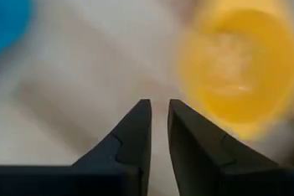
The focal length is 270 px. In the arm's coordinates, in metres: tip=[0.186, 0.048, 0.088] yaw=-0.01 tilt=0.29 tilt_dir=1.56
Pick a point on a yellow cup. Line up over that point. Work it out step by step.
Yellow cup: pixel (245, 72)
Going straight down, the gripper lands at: (148, 79)
Offset right in the picture ≈ 0.077 m
Offset up in the picture ≈ 0.005 m
Picture right, in the arm's axes = (cos(yaw), sin(yaw)) = (cos(-0.01), sin(-0.01)) = (1.000, -0.010)
Picture up, in the arm's axes = (-sin(yaw), cos(yaw)) = (0.010, 1.000)
Move = offset right × picture right + offset up × picture up = 0.077 × (1.000, -0.010) + 0.005 × (0.010, 1.000) = (0.077, 0.004) m
New position = tip + move = (0.186, 0.048) + (0.077, 0.004) = (0.263, 0.052) m
Distance to move = √(0.077² + 0.004²) = 0.077 m
Lined up to begin with (within 0.02 m)? 0.077 ≥ 0.02, so no
